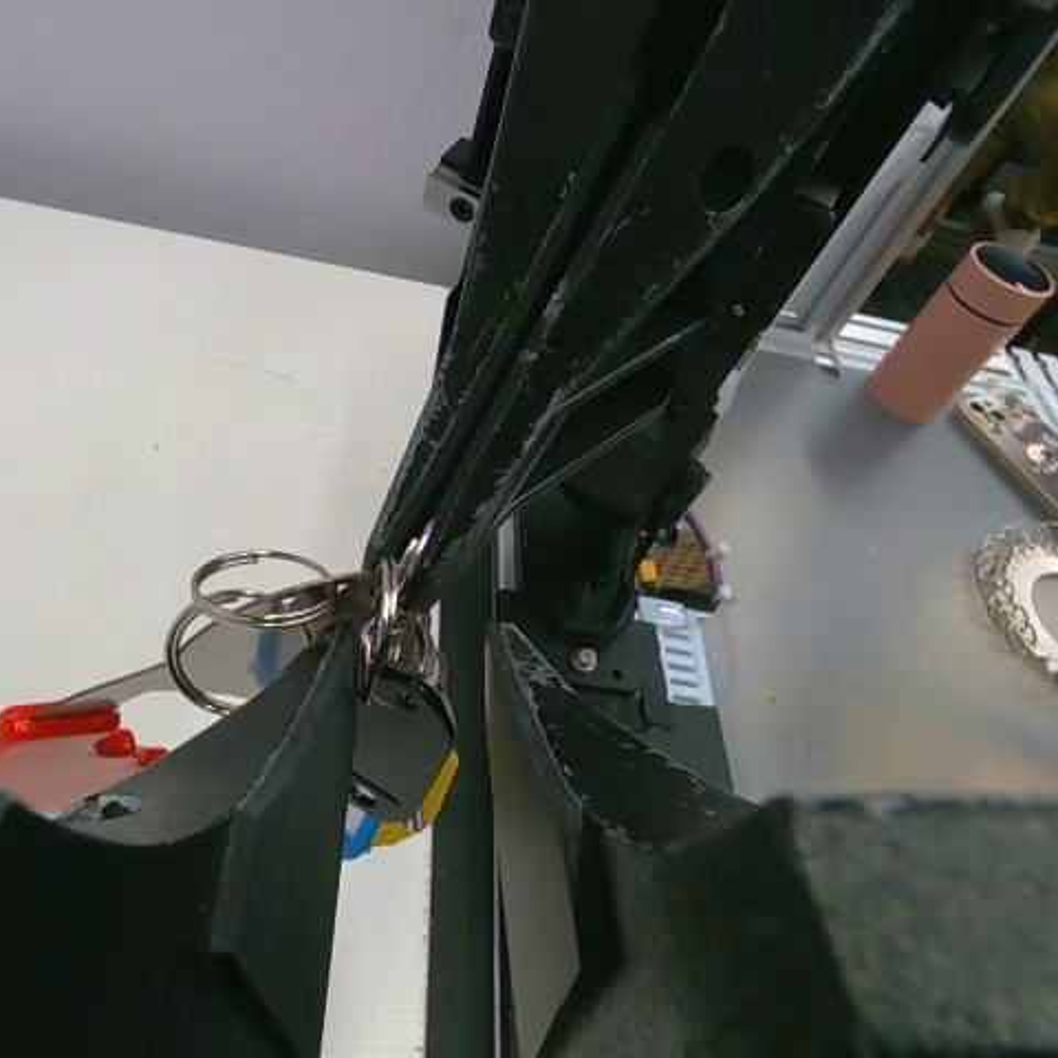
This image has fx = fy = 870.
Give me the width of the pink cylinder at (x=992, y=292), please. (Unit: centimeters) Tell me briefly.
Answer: The physical width of the pink cylinder at (x=992, y=292) comes out to 6.2 centimeters.
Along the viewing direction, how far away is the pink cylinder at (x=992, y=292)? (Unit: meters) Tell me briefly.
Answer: From where the picture was taken, the pink cylinder at (x=992, y=292) is about 0.630 meters away.
